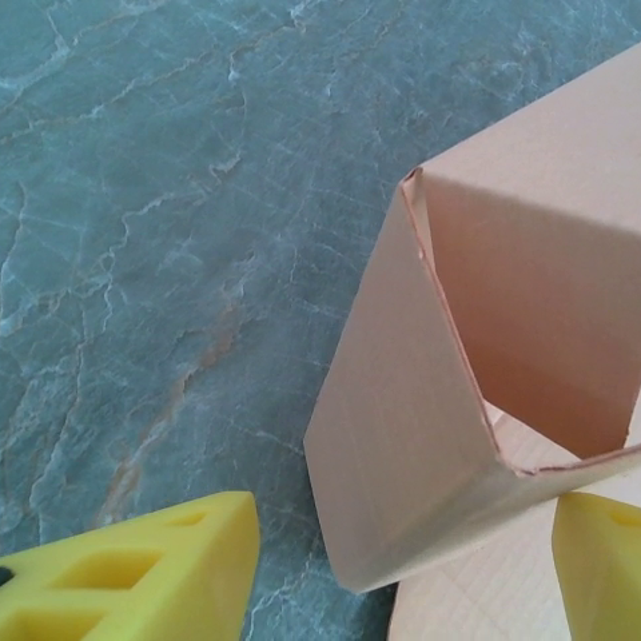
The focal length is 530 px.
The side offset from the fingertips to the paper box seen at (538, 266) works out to 0.02 m to the right.
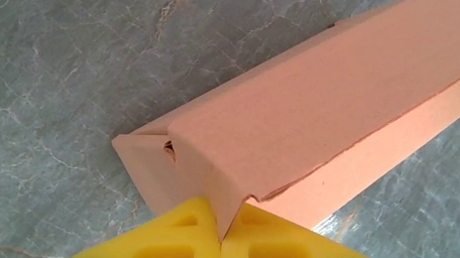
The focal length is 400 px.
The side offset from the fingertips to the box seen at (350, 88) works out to 0.03 m to the right.
